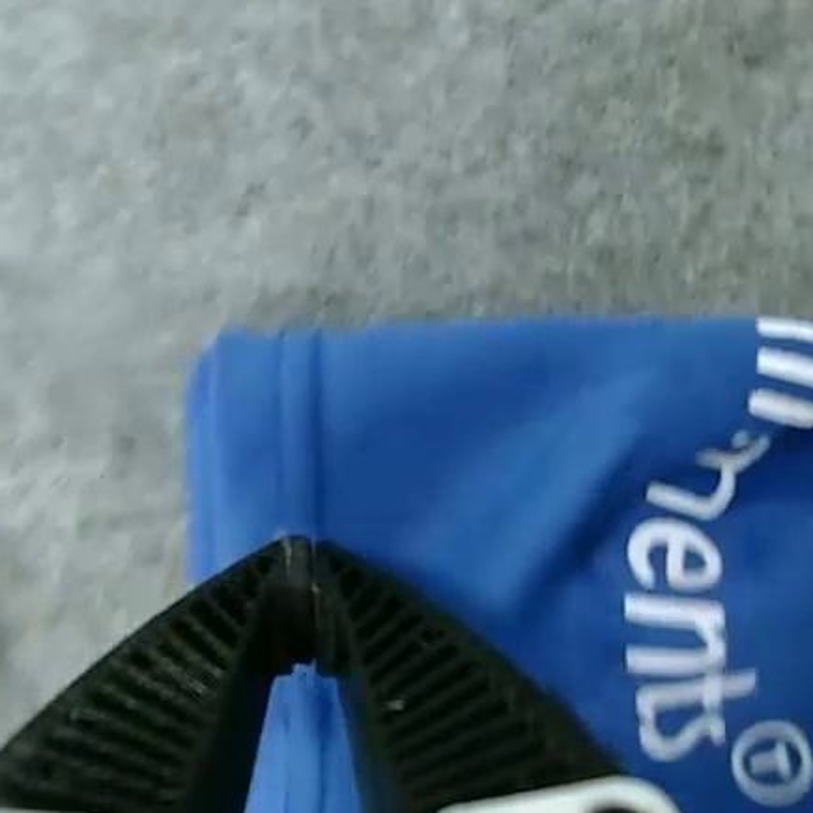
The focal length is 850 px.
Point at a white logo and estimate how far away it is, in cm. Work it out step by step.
Pixel: (770, 752)
Edge pixels: (732, 771), (811, 757)
Apparent size = sqrt((811 - 732)**2 + (771 - 757)**2) = 80 px
Physical size ~ 1.1 cm
Distance from the camera = focal length * physical size / apparent size = 850 * 1.1 / 80 = 11.7 cm
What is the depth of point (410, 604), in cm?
11.1
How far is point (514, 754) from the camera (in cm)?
8.6
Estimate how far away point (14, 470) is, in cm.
14.1
